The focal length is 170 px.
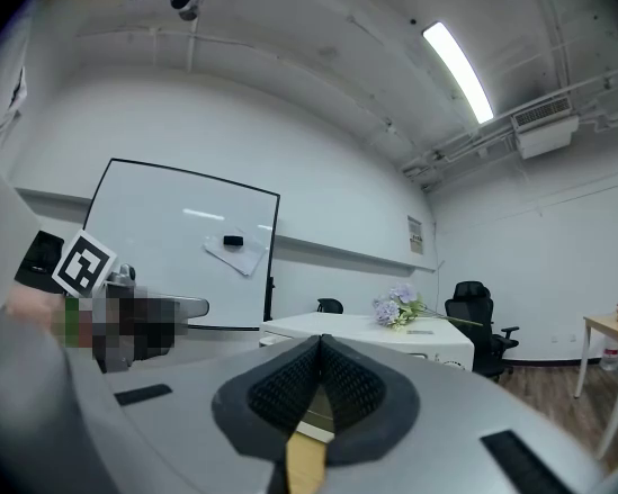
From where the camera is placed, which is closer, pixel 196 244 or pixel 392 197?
pixel 196 244

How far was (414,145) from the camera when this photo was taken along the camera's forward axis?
6.098 feet

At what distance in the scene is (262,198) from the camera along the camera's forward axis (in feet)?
3.567

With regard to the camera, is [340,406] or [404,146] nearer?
[340,406]

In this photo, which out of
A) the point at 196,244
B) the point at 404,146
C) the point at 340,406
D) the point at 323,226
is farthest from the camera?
the point at 404,146

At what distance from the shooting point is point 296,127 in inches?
61.26

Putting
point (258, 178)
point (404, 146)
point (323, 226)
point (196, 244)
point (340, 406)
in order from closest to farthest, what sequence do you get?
point (340, 406), point (196, 244), point (258, 178), point (323, 226), point (404, 146)

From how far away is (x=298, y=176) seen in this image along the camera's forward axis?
4.747 feet

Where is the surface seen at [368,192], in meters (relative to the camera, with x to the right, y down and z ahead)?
(0.686, -0.635, 1.856)

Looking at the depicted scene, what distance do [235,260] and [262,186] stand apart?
2.114ft

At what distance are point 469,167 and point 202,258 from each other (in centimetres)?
369.2

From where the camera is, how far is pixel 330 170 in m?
1.639

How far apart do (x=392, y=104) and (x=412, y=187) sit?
137.4 centimetres

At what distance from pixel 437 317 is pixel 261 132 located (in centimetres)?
175.8

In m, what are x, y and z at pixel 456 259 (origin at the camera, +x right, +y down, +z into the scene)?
(2.325, 0.183, 2.129)

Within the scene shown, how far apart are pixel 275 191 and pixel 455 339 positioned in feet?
4.463

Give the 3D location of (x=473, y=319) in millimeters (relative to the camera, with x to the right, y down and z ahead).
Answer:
(1583, 698, 1140)

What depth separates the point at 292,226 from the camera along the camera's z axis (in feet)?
4.322

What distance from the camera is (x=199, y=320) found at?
79.1 cm

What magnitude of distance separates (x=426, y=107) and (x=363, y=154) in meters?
1.054

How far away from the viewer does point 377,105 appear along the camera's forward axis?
5.315 feet

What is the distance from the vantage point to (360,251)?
161.0cm

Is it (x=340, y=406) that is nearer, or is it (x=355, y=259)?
(x=340, y=406)
